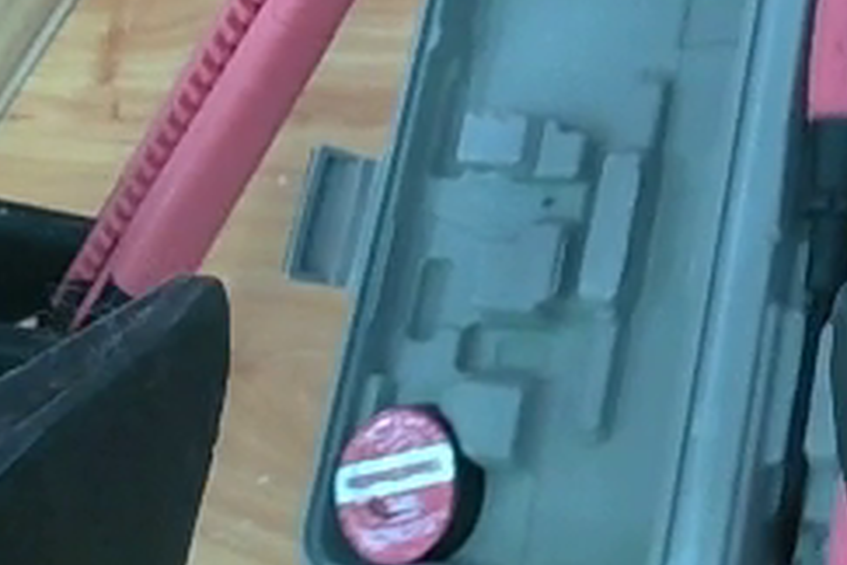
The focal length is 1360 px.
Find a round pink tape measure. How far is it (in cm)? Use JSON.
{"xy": [402, 493], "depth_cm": 36.8}
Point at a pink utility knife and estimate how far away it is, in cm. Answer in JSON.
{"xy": [238, 85], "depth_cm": 22.9}
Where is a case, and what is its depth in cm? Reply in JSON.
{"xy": [566, 252], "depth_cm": 37.1}
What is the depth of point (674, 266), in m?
0.357
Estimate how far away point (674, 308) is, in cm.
35.3
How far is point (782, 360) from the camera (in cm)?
31.6
